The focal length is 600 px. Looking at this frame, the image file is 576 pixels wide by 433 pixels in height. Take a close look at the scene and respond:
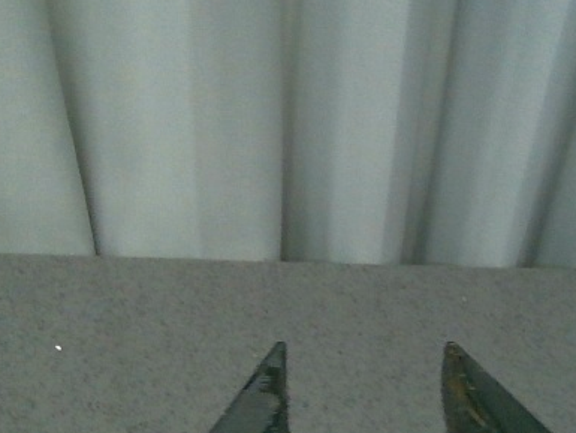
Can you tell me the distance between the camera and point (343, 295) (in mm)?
519

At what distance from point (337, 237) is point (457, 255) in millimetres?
124

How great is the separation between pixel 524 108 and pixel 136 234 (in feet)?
1.182

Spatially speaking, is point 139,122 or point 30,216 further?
point 30,216

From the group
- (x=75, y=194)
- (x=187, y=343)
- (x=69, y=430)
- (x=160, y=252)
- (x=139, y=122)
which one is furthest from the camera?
(x=160, y=252)

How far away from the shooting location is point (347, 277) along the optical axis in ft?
1.781

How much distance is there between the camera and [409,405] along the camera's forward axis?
0.417m

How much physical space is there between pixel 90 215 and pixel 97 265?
48 millimetres

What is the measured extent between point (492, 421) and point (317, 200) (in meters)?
0.477

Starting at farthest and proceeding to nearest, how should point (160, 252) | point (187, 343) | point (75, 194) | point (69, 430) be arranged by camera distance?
point (160, 252) → point (75, 194) → point (187, 343) → point (69, 430)

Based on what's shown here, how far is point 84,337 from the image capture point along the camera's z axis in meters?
0.472

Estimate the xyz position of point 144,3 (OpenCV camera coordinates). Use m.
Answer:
(-0.106, -0.157, 0.444)

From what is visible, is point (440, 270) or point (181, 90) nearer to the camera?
point (181, 90)

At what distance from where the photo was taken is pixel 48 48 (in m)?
0.466

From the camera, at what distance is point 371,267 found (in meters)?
0.557

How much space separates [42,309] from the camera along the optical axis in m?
0.499

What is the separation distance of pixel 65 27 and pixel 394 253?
0.346 m

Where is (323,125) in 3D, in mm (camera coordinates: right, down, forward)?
(31, -78, 511)

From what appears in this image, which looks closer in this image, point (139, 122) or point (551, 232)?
point (139, 122)

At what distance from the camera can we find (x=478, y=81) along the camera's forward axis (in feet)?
1.645

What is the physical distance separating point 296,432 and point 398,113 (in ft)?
0.854

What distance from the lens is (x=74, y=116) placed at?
50.5cm

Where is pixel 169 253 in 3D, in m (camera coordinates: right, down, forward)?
(-0.112, 0.036, 0.569)
